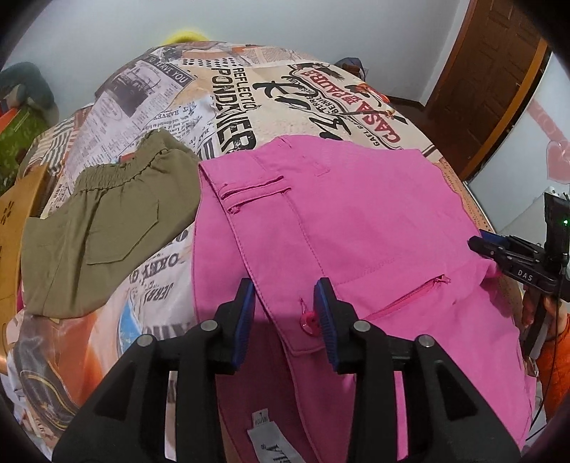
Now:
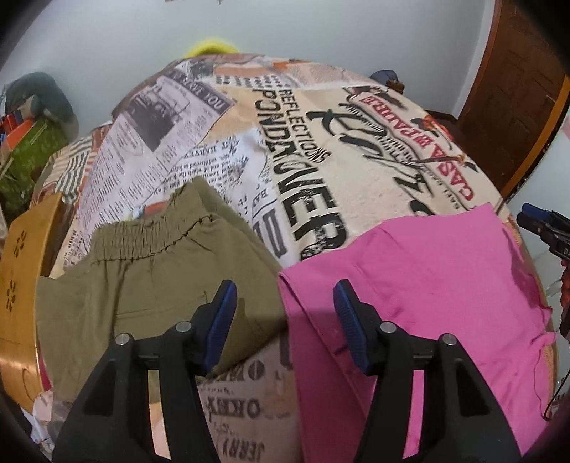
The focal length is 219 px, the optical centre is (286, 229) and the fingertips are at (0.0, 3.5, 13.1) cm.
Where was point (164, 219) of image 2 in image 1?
[134, 159]
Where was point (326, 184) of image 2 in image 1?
[249, 119]
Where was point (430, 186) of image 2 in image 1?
[349, 128]
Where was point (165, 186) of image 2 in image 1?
[137, 141]
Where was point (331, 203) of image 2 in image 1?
[248, 126]
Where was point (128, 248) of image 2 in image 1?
[105, 181]
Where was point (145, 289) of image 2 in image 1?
[114, 208]
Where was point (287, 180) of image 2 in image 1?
[223, 121]
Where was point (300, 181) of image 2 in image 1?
[232, 119]
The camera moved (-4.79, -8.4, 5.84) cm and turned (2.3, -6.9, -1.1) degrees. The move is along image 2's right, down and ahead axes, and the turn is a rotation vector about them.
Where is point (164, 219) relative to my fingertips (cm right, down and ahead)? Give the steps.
Match in image 1: (134, 159)
Lens distortion: too large to triangulate
Estimated depth ≈ 22.0 cm
Right of the camera ≈ -13.7 cm
Down from the camera ≈ -1.1 cm
From the fingertips = (right, down, depth) − fingertips = (-13.7, -1.1, 22.0) − (0.0, 3.5, 13.1) = (-13.7, -4.6, 8.9) cm
Is that point where the fingertips would close? no
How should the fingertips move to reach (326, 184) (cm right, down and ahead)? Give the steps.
Match in image 1: (249, 119)
Lens distortion: too large to triangulate
Estimated depth ≈ 18.6 cm
Right of the camera = (x − centre x) × depth ÷ focal length = (326 − 286) × 18.6 ÷ 219 = 3.4 cm
Down from the camera = (y − centre y) × depth ÷ focal length = (184 − 229) × 18.6 ÷ 219 = -3.8 cm
From the fingertips = (right, down, depth) − fingertips = (3.4, -3.8, 18.6) − (0.0, 3.5, 13.1) = (3.4, -7.3, 5.5) cm
Is that point where the fingertips would close? no
